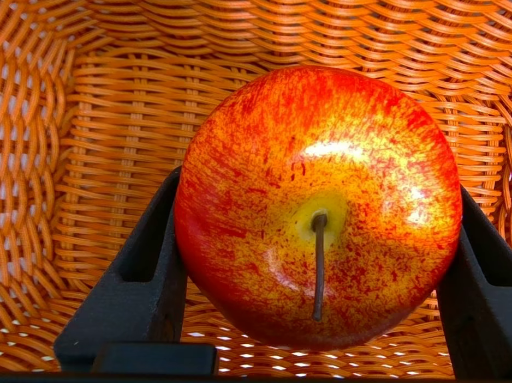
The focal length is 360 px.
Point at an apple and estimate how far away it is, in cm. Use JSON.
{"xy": [318, 149], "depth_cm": 7.4}
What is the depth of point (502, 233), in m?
0.18
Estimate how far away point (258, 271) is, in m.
0.08
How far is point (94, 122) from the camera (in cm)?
16.8
